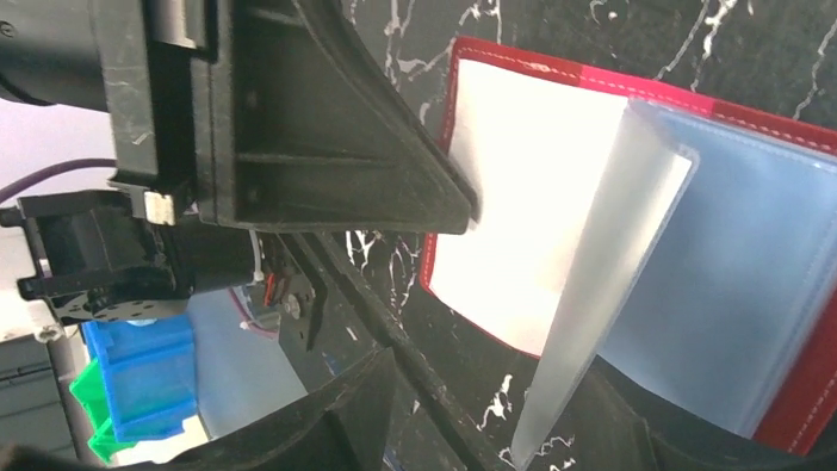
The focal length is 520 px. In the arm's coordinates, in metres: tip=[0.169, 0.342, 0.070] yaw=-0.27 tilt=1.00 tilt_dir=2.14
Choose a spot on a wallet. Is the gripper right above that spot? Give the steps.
Wallet: pixel (811, 225)
Where the gripper would land: (600, 316)
Error right in the picture ≈ 0.066 m
Error up in the picture ≈ 0.041 m
Picture right, in the arm's axes = (cos(yaw), sin(yaw)) = (cos(-0.27), sin(-0.27)) = (0.964, -0.267)
Picture up, in the arm's axes = (-sin(yaw), cos(yaw)) = (0.267, 0.964)
Move = error right × picture right + error up × picture up = 0.066 × (0.964, -0.267) + 0.041 × (0.267, 0.964) = (0.075, 0.022) m
New position = tip + move = (0.169, 0.342) + (0.075, 0.022) = (0.244, 0.364) m
Distance to move = √(0.075² + 0.022²) = 0.078 m
Lined up (within 0.02 m)? 0.078 ≥ 0.02, so no
